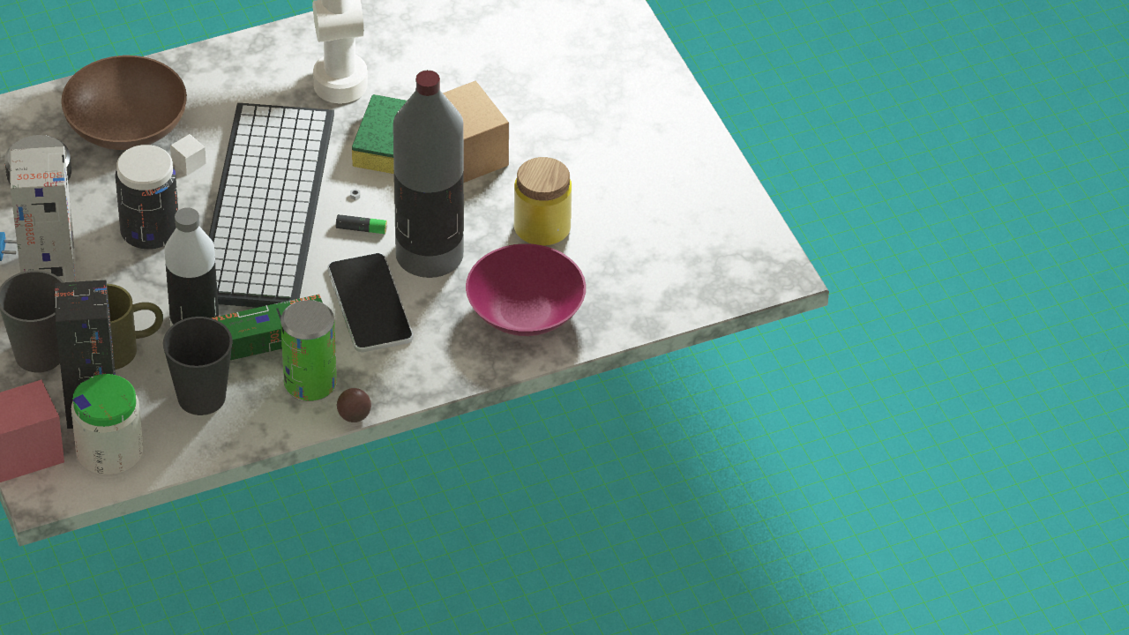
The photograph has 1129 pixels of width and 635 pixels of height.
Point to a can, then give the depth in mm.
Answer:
(309,350), 4934 mm

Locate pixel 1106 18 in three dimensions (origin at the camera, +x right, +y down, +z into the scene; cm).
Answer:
(91.4, -50.5, 678.3)

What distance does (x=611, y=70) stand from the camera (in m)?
5.425

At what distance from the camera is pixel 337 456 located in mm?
6088

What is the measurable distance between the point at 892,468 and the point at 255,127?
4.216 feet

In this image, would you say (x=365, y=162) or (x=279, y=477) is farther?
(x=279, y=477)

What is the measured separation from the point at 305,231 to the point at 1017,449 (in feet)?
4.654

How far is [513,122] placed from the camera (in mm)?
5353

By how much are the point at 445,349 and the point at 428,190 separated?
203 mm

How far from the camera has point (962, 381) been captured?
20.386 feet

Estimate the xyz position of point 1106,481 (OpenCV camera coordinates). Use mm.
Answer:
(819, 249, 6079)

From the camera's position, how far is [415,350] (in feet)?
16.632

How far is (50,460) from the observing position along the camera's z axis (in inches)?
193.66

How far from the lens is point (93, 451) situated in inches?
192.28

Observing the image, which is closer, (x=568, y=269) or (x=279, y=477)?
(x=568, y=269)

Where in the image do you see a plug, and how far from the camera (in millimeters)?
(3, 245), 5164 millimeters

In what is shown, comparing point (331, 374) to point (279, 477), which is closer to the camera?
point (331, 374)

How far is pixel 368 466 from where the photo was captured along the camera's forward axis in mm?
6074

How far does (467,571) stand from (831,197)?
97.4cm
